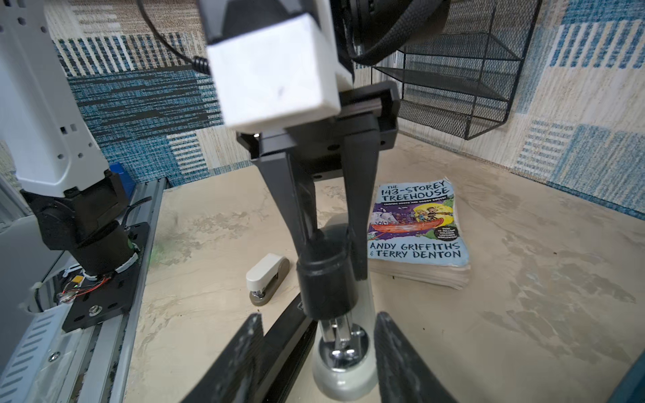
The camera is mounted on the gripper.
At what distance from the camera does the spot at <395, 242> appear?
~321 mm.
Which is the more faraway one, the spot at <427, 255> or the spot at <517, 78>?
The spot at <517, 78>.
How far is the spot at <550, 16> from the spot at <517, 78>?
~99 mm.
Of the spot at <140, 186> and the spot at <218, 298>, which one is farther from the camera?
The spot at <140, 186>.
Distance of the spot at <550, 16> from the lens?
~412 mm.
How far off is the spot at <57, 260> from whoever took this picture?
~365 mm.
